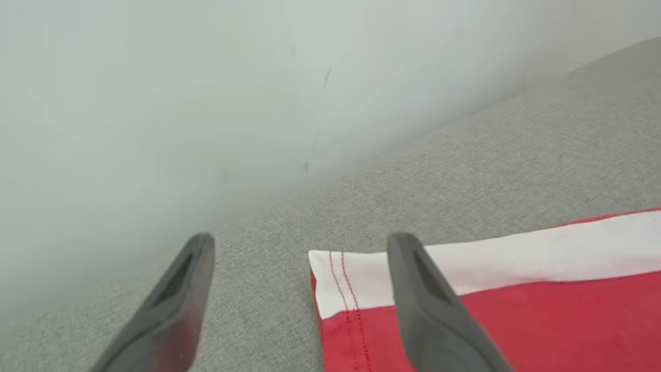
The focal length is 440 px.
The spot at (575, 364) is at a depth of seventeen centimetres.
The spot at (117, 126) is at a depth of thirty-two centimetres.
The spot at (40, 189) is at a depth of thirty centimetres.
